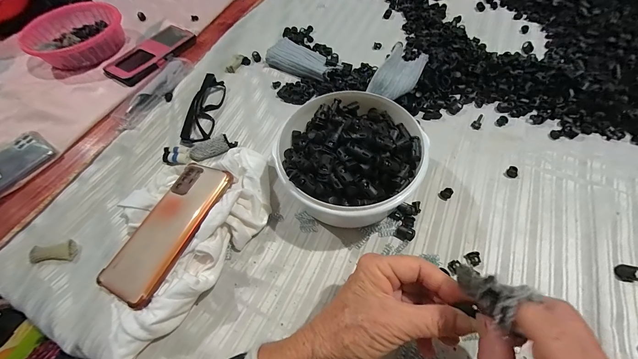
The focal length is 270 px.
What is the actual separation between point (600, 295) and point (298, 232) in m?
0.308

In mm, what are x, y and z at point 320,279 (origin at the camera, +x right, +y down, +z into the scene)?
(2, 107, 289)

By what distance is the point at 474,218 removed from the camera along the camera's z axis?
0.314m

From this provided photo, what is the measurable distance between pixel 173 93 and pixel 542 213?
0.544 m

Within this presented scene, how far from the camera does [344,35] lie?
52.3cm

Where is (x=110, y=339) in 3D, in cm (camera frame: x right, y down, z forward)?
(-19.3, 14.8, 24.8)

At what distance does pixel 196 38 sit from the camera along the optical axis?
0.532 metres

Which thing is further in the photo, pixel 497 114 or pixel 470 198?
pixel 497 114

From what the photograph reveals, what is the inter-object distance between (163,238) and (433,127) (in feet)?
1.219

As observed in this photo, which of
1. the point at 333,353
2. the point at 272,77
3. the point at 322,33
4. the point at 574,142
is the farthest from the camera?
the point at 322,33

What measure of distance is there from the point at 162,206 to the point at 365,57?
399mm

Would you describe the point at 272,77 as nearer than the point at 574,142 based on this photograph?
No

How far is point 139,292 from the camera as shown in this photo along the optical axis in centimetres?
25.3

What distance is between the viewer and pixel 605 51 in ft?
1.350

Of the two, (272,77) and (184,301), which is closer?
(184,301)

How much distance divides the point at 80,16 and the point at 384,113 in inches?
27.06

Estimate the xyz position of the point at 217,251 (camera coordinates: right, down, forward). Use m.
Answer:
(-0.108, 0.076, 0.285)

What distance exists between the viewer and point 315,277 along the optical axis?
289mm

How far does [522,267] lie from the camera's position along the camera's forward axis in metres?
0.285

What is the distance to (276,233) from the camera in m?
0.317

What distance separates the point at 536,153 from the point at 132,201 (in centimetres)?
51.4

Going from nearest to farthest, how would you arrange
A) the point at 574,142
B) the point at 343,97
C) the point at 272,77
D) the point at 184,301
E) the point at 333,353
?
the point at 333,353
the point at 184,301
the point at 343,97
the point at 574,142
the point at 272,77

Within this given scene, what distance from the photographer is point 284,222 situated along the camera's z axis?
0.323m
